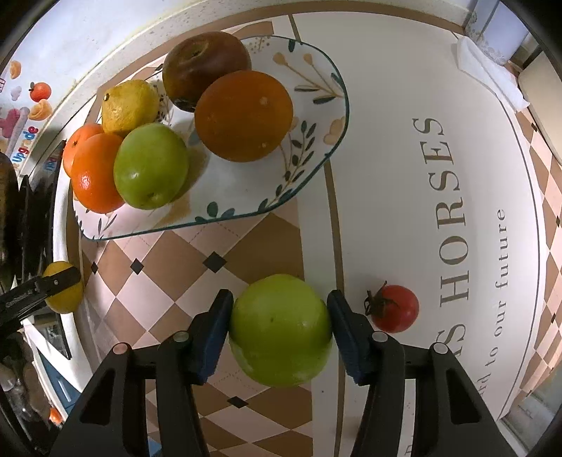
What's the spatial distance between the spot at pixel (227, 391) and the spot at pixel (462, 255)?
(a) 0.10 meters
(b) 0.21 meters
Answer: b
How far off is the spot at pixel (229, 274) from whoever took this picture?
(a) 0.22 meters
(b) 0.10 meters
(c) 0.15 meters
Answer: c
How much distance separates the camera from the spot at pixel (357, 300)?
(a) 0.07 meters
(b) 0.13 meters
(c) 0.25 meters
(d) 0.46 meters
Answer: b
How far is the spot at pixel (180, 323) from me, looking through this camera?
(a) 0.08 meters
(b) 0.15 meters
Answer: b
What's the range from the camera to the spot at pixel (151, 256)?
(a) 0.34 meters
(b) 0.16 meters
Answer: b
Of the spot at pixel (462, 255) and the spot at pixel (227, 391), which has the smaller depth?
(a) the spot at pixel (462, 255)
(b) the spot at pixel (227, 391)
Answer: a
